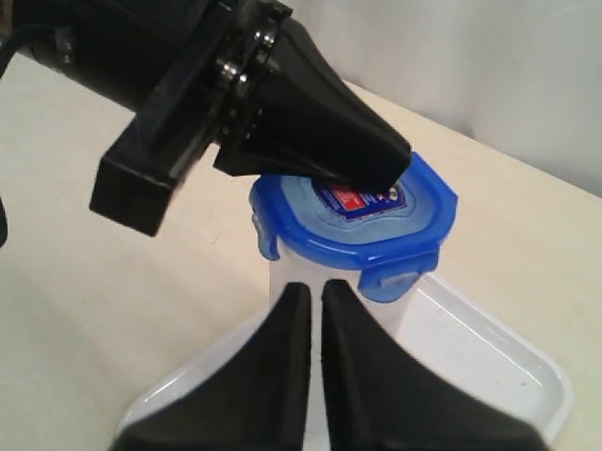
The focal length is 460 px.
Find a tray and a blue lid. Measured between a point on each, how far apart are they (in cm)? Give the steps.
Tray: at (446, 331), depth ≈ 37.2 cm
Blue lid: at (388, 237), depth ≈ 20.1 cm
Offset across the image ≈ 11.7 cm
Depth offset = 37.2 - 20.1 = 17.1 cm
Distance = √(offset across the image² + depth offset²) = √(11.7² + 17.1²) = 20.7 cm
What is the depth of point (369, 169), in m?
0.20
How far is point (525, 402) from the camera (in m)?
0.34
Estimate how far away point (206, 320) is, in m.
0.35
